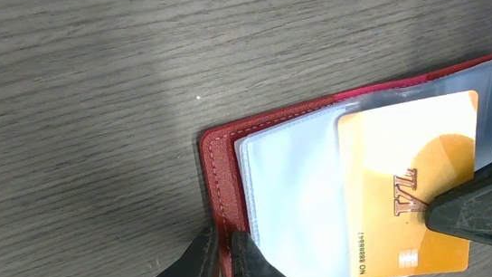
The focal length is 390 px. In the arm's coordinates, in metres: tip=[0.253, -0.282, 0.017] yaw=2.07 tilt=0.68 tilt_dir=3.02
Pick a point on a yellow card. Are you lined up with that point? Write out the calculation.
Yellow card: at (406, 142)
Spot straight below the gripper: (216, 233)
Offset right in the picture ≈ 0.077 m
Offset up in the picture ≈ 0.032 m
Picture right, in the arm's axes = (cos(yaw), sin(yaw)) = (cos(2.07), sin(2.07)) = (-0.479, 0.878)
Picture up, in the arm's axes = (-sin(yaw), cos(yaw)) = (-0.878, -0.479)
Move = offset right × picture right + offset up × picture up = 0.077 × (-0.479, 0.878) + 0.032 × (-0.878, -0.479) = (-0.065, 0.052) m
Goal = tip + move = (0.253, -0.282) + (-0.065, 0.052) = (0.188, -0.230) m
Length of the move = √((-0.065)² + 0.052²) = 0.083 m
Lined up (within 0.02 m)? 0.083 ≥ 0.02, so no
